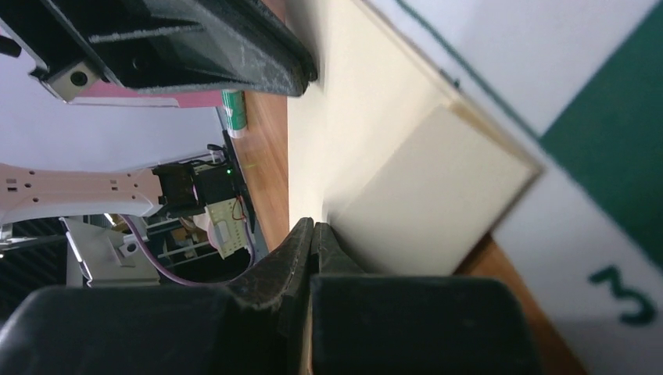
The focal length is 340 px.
What distance is pixel x=189, y=51 from the camera at? No need to be exact. 0.13 metres
How far into the scene is pixel x=636, y=153, counting from the camera? No need to be exact. 0.04 metres
What's the depth of pixel x=452, y=223 in this frame? No need to be exact. 0.07 metres
Tell me the distance from the viewpoint to pixel x=239, y=326. No need to be exact. 0.04 metres
Let me check the distance from pixel x=93, y=101 to pixel x=189, y=51. No need to be exact. 0.40 metres
What depth would a depth sensor at the camera report for pixel x=102, y=128? No need to be exact. 0.77 metres
Work out how far pixel x=93, y=101 is from the camera's viewpoint. No need to be exact. 0.43 metres
